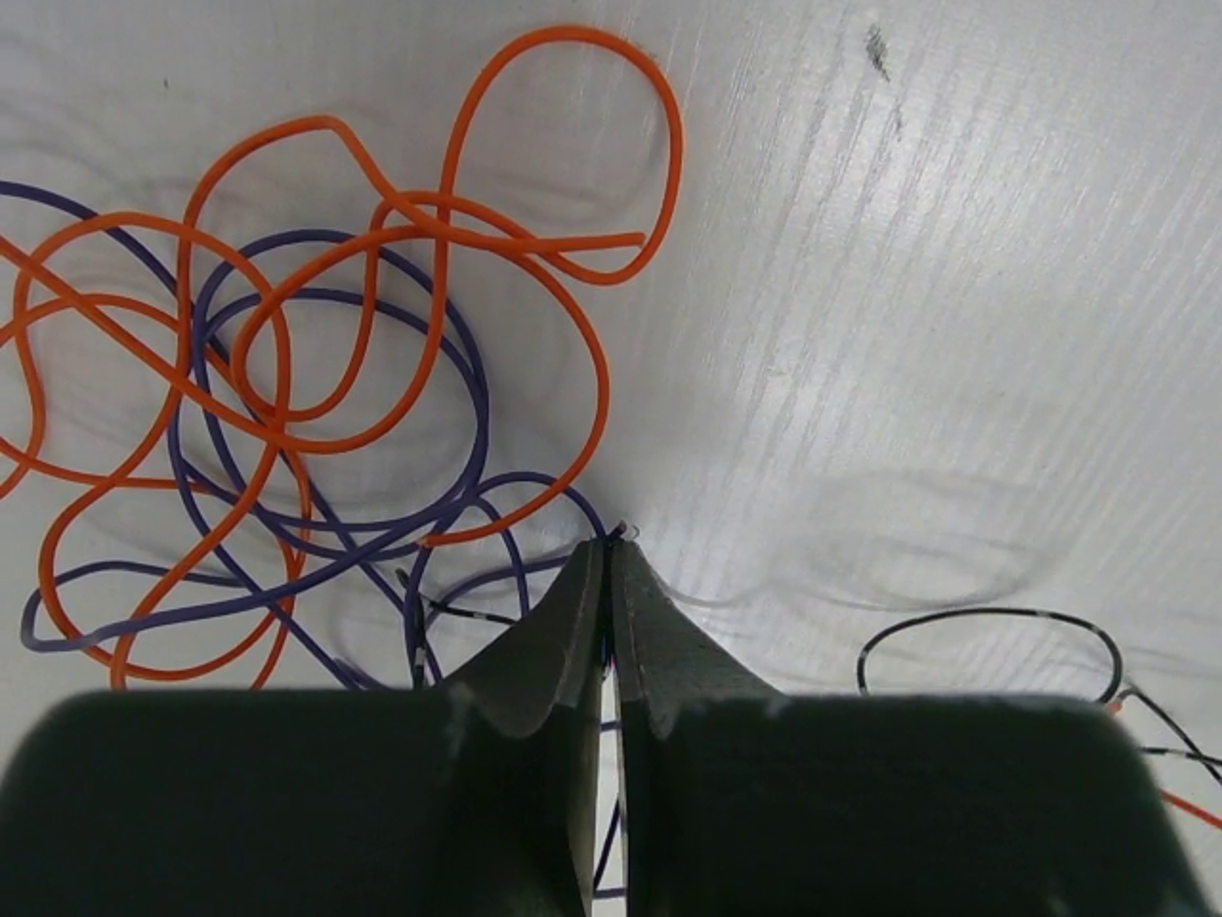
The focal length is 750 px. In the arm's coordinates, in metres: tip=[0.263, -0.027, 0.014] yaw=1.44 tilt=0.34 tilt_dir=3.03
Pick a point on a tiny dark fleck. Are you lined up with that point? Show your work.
Tiny dark fleck: pixel (875, 46)
Spot straight below the gripper: (579, 537)
Offset right in the picture ≈ 0.045 m
Offset up in the picture ≈ 0.090 m
Picture right, in the arm's axes = (cos(yaw), sin(yaw)) = (cos(1.44), sin(1.44)) = (0.130, 0.991)
Picture up, in the arm's axes = (-sin(yaw), cos(yaw)) = (-0.991, 0.130)
Move = offset right · picture right + offset up · picture up = 0.045 · (0.130, 0.991) + 0.090 · (-0.991, 0.130) = (-0.083, 0.056) m
Target = tip + move = (0.263, -0.027) + (-0.083, 0.056) = (0.180, 0.029) m
Length of the move = √((-0.083)² + 0.056²) = 0.100 m
Lined up (within 0.02 m)? 0.100 ≥ 0.02, so no
